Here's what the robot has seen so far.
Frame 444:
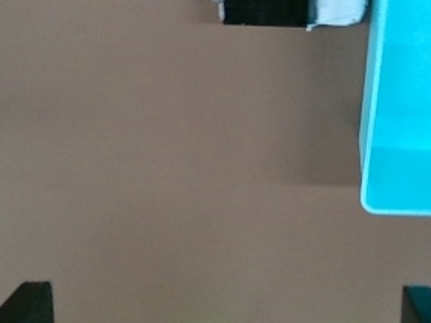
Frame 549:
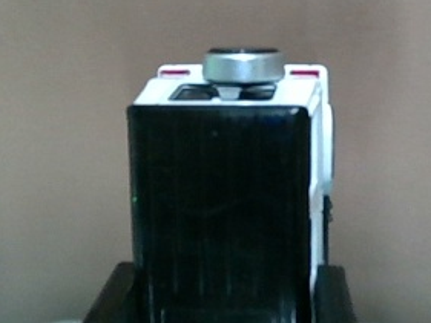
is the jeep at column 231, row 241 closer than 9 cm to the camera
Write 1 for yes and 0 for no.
0
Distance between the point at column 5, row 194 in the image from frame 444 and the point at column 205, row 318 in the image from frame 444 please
Approximately 24.9 cm.
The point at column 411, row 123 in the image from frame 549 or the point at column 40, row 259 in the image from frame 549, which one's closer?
The point at column 411, row 123 in the image from frame 549.
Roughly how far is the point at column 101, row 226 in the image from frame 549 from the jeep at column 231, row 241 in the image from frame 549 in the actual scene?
Approximately 9.7 cm.
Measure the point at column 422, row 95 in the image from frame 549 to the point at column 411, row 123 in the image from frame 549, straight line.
Approximately 1.0 cm.
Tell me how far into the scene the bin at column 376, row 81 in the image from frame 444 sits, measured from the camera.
Approximately 44.7 cm.
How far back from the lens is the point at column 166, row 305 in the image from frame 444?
Approximately 67.4 cm.
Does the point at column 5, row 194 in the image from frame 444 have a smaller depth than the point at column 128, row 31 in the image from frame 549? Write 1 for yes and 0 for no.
0
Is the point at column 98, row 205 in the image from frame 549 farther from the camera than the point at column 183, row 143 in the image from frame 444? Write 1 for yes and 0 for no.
0
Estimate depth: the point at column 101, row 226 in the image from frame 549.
Approximately 23.0 cm.
